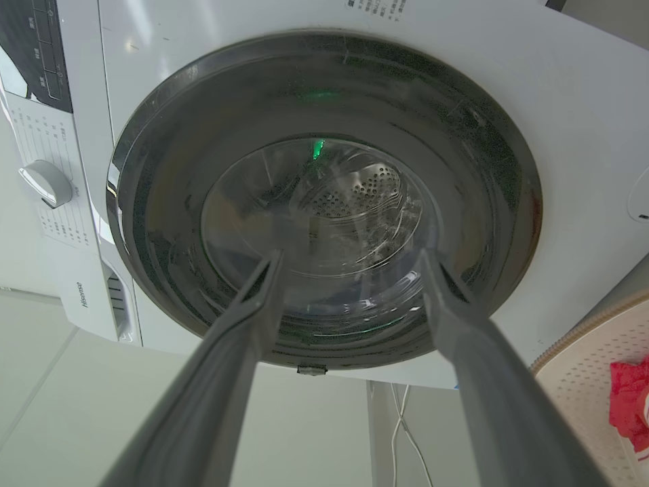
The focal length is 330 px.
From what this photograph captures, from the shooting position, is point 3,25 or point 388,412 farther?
point 388,412

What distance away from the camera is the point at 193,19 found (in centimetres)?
30.2

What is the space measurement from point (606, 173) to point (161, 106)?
48.9 centimetres

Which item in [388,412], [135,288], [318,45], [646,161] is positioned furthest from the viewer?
[388,412]

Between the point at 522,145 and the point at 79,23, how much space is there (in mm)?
450

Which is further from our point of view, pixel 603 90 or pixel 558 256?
pixel 558 256

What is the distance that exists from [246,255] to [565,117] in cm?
41.8

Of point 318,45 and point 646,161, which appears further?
point 646,161

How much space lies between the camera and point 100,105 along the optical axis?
36.8 cm

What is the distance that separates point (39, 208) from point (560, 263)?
71.7 cm

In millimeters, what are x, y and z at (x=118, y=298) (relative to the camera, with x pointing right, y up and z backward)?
(-320, -85, -540)

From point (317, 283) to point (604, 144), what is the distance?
40.8 centimetres

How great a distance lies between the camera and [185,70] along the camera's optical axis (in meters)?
0.306

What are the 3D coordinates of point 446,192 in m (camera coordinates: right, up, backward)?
(0.129, 0.055, -0.346)

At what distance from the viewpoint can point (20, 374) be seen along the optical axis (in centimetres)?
96.3

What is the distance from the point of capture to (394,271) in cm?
48.9

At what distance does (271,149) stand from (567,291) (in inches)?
18.83

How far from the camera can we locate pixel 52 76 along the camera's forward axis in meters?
0.359

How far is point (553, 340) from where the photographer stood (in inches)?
21.82

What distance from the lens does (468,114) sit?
0.978ft

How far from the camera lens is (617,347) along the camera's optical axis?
1.300 ft

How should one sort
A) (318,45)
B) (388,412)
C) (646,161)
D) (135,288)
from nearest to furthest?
(318,45)
(646,161)
(135,288)
(388,412)

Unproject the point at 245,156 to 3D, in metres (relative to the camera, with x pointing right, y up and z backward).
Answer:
(-0.081, 0.090, -0.351)
